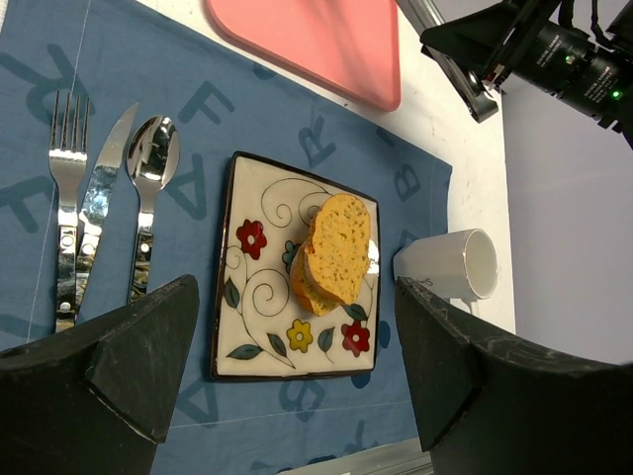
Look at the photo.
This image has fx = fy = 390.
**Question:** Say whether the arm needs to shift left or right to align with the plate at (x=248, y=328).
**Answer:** Left.

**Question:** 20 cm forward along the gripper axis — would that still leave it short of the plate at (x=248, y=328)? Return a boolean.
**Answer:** False

